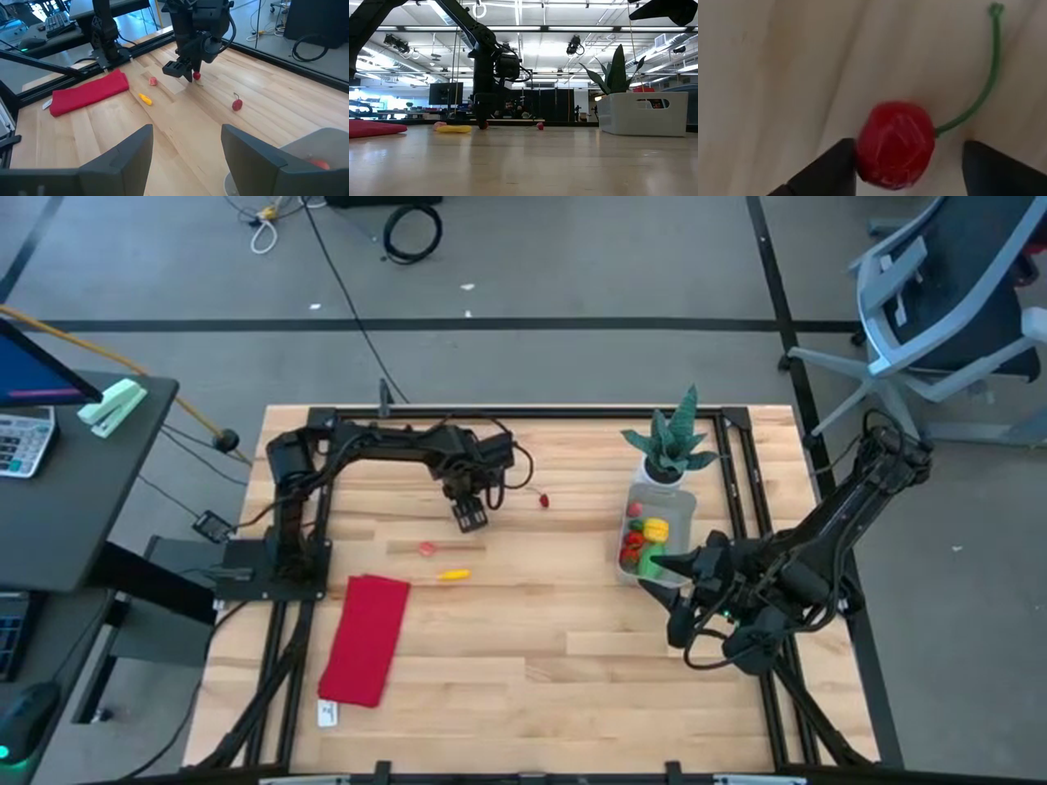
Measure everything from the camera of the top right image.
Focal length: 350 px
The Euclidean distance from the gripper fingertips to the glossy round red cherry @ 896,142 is 2.3 cm.
